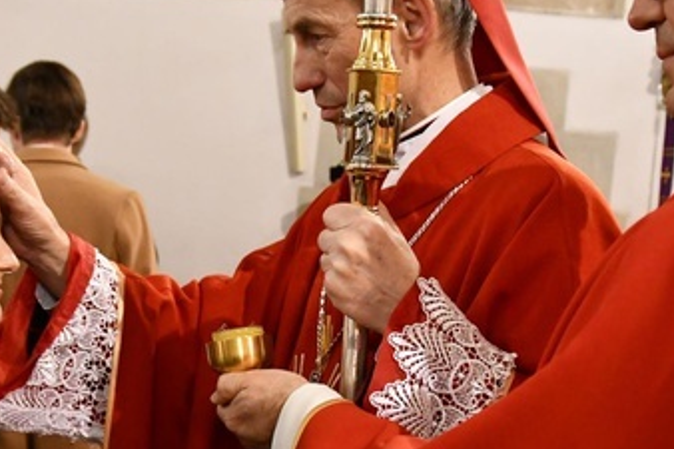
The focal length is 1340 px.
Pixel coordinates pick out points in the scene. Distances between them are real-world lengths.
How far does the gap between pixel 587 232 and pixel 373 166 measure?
1.01ft

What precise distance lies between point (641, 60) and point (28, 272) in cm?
365

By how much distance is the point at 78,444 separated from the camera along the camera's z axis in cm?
316

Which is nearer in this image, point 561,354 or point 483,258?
point 561,354

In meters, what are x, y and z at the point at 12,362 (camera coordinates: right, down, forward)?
(-0.53, 0.22, 2.13)

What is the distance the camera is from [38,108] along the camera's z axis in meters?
3.83

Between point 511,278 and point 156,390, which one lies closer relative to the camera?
point 511,278

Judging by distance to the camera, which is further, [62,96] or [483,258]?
[62,96]

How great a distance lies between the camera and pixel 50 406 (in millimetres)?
2073

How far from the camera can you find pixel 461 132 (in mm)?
1965

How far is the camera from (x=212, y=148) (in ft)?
17.5

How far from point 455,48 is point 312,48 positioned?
0.22 meters

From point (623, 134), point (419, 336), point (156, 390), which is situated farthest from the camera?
point (623, 134)

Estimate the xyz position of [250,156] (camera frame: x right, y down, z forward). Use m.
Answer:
(-0.35, -0.27, 5.33)

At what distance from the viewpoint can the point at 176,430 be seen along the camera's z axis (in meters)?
2.09

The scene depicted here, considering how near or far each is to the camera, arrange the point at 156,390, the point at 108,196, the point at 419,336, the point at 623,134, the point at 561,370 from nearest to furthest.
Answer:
the point at 561,370, the point at 419,336, the point at 156,390, the point at 108,196, the point at 623,134

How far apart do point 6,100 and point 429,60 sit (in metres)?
1.45

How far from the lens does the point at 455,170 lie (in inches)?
76.1

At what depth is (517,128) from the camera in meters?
1.98

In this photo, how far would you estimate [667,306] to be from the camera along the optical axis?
120 cm

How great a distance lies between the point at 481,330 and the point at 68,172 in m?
2.18

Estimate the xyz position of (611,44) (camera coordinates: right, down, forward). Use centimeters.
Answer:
(105, -69, 533)

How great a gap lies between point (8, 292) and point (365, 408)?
161 cm
